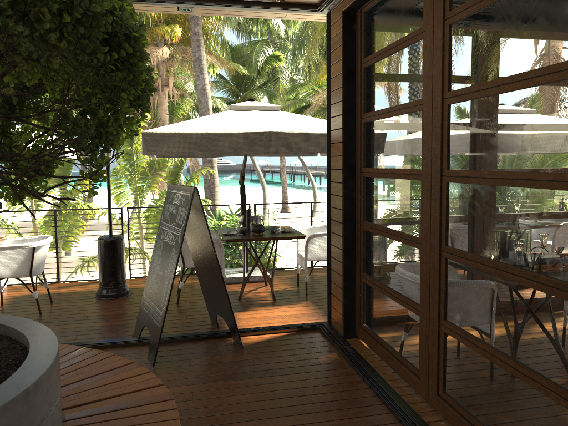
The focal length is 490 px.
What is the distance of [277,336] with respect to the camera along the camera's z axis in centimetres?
448

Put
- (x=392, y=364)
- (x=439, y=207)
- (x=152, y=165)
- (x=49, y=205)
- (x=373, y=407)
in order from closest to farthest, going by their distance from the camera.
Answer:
(x=439, y=207) → (x=373, y=407) → (x=392, y=364) → (x=152, y=165) → (x=49, y=205)

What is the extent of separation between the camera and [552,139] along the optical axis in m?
2.08

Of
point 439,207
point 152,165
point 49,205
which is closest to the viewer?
point 439,207

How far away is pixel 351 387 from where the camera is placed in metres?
3.45

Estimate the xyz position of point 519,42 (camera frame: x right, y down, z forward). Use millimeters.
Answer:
(1081, -740, 2258)

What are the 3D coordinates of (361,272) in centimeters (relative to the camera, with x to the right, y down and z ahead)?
(67, 59, 426)

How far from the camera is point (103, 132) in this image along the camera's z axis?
143cm

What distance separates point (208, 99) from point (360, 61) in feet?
29.9

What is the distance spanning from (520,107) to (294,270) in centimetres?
519

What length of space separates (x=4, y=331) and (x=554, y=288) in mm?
2450

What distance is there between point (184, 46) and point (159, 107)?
2.60m

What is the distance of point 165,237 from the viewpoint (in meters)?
4.30

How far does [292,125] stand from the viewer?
16.5 feet

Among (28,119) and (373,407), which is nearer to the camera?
(28,119)

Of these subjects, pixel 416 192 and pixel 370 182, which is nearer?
pixel 416 192

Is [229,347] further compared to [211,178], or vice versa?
[211,178]

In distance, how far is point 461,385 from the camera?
2.81m

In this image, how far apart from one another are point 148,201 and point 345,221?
49995 mm

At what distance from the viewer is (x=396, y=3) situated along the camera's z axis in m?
3.46

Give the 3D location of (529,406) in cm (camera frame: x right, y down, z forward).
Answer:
(113, 94, 226)

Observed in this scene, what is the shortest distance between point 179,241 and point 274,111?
2282 mm

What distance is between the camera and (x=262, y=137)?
4699 mm
